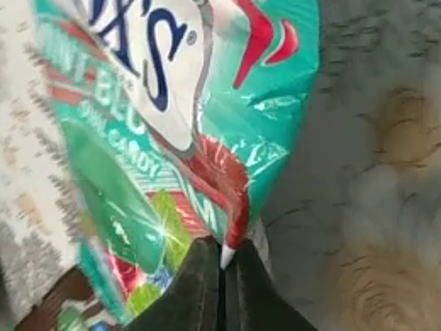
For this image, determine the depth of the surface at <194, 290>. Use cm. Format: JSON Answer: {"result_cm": 10.9}
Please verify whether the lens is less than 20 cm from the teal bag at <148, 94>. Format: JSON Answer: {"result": true}
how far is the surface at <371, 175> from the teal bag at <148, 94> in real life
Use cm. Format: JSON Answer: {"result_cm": 6.2}
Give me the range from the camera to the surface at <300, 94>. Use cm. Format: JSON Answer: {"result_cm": 11.7}
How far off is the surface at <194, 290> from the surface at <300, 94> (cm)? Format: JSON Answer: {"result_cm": 3.9}
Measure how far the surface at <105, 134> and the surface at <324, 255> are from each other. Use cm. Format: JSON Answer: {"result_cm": 7.1}
